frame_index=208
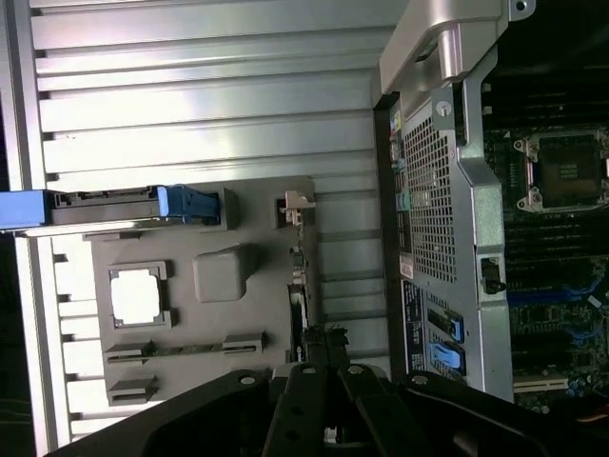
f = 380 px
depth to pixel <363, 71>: 37 cm
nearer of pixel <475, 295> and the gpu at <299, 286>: Pixel <475, 295>
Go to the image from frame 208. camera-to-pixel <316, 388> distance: 10 cm
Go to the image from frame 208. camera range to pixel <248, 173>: 37 cm
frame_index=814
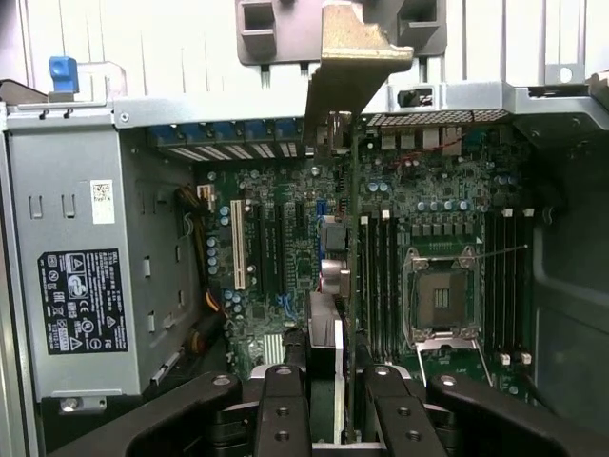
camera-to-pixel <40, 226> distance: 22 cm
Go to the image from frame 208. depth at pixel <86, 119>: 37 cm
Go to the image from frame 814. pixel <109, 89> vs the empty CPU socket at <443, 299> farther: The empty CPU socket at <443, 299>
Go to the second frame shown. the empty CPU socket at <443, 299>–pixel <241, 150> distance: 24 cm
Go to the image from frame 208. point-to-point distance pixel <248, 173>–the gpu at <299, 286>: 13 cm
